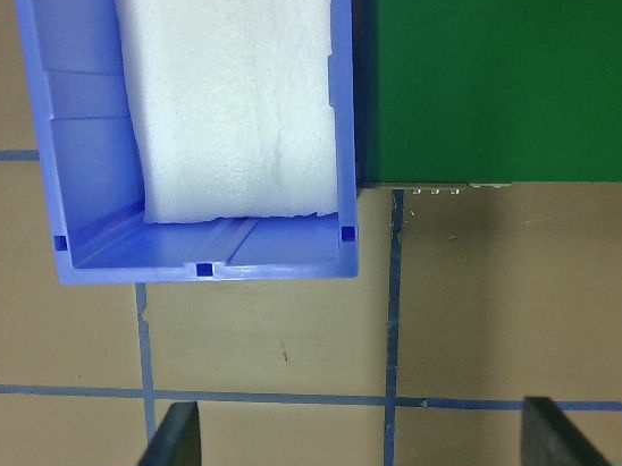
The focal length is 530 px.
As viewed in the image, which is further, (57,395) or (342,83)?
(57,395)

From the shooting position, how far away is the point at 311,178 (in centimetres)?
42.9

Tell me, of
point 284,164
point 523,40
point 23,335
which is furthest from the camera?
point 23,335

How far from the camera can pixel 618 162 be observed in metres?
0.376

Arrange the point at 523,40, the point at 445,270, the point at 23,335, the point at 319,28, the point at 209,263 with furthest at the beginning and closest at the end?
the point at 23,335 > the point at 445,270 > the point at 319,28 > the point at 523,40 > the point at 209,263

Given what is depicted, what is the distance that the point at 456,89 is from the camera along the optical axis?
373 millimetres

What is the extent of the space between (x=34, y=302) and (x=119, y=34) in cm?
26.8

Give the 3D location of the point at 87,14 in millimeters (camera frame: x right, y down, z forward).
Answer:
(-160, -158, 376)

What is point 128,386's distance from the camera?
52.5 centimetres

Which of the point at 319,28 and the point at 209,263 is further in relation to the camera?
the point at 319,28

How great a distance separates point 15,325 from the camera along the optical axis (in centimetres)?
51.6

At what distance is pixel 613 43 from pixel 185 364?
1.473 ft

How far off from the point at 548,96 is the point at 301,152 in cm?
18.8

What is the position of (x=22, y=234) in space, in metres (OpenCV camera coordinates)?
(-0.269, 0.001, 0.492)

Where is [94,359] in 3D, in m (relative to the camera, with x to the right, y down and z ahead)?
(-0.212, 0.125, 0.520)

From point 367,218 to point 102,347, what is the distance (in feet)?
0.938

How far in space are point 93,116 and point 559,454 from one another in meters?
0.359

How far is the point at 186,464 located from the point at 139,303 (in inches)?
15.44

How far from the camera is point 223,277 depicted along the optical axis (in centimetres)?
34.2

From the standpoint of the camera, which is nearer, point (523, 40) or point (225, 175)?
point (523, 40)

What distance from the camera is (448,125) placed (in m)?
0.379

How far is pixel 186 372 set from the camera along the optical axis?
51.7cm

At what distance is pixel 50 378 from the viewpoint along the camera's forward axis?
528 mm
